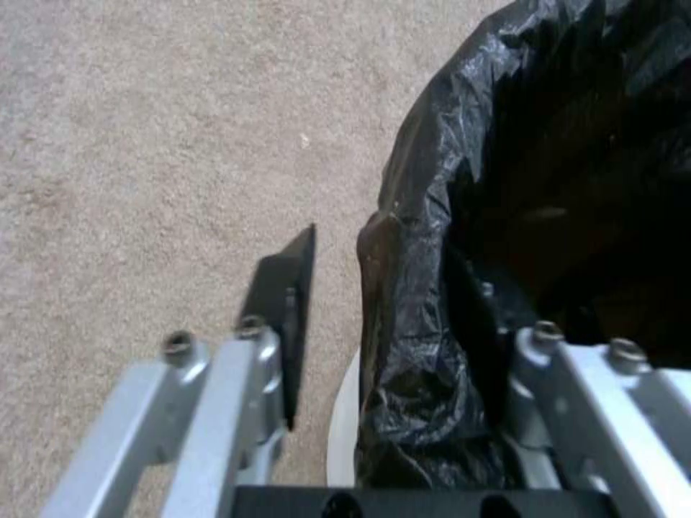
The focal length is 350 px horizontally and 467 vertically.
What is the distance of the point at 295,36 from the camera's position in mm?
440

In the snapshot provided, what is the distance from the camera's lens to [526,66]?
0.461 feet

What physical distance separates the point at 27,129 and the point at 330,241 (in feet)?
1.006

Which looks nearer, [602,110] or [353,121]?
[602,110]

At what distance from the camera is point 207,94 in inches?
15.46

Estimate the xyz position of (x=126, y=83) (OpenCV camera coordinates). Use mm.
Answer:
(-237, -142, 377)

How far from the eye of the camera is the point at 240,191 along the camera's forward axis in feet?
1.208

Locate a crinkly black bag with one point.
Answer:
[432, 288]

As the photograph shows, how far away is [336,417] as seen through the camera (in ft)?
1.041

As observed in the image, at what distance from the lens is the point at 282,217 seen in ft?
1.209

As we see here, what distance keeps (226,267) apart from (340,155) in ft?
0.519

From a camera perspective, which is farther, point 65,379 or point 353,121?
point 353,121

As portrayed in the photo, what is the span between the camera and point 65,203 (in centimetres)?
32.7

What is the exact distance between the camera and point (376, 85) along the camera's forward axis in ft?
1.454

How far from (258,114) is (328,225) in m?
0.128

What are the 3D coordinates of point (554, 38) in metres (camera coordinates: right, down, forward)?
(0.084, -0.066, 0.141)

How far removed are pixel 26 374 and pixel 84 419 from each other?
55mm

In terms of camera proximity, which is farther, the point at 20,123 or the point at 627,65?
the point at 20,123
